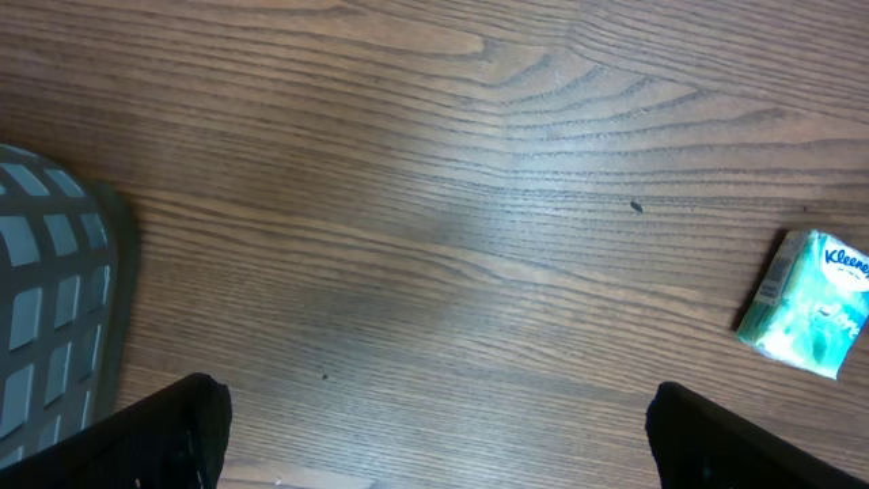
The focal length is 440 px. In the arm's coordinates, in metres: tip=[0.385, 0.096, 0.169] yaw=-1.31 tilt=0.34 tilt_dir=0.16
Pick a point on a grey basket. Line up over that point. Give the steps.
Grey basket: pixel (59, 243)
Going straight down, the gripper lands at: (424, 266)
Error right in the image ≈ -0.151 m
Error up in the image ≈ 0.023 m
Image right, in the arm's axes = (cos(yaw), sin(yaw)) = (cos(-1.31), sin(-1.31)) = (0.258, -0.966)
Image up, in the arm's axes = (-sin(yaw), cos(yaw)) = (0.966, 0.258)
Move = error right × image right + error up × image up = -0.151 × (0.258, -0.966) + 0.023 × (0.966, 0.258) = (-0.017, 0.152) m
Goal = tip + move = (0.385, 0.096) + (-0.017, 0.152) = (0.368, 0.248) m
Distance to move = √((-0.017)² + 0.152²) = 0.153 m
Lined up already (within 0.02 m)? 0.153 ≥ 0.02, so no
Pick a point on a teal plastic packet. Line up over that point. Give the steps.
Teal plastic packet: pixel (804, 319)
Going straight down, the gripper lands at: (424, 266)
Error right in the image ≈ 0.218 m
Error up in the image ≈ -0.026 m
Image right, in the arm's axes = (cos(yaw), sin(yaw)) = (cos(-1.31), sin(-1.31)) = (0.258, -0.966)
Image up, in the arm's axes = (-sin(yaw), cos(yaw)) = (0.966, 0.258)
Move = error right × image right + error up × image up = 0.218 × (0.258, -0.966) + (-0.026) × (0.966, 0.258) = (0.031, -0.217) m
Goal = tip + move = (0.385, 0.096) + (0.031, -0.217) = (0.416, -0.121) m
Distance to move = √(0.031² + (-0.217)²) = 0.219 m
Lined up already (within 0.02 m)? 0.219 ≥ 0.02, so no
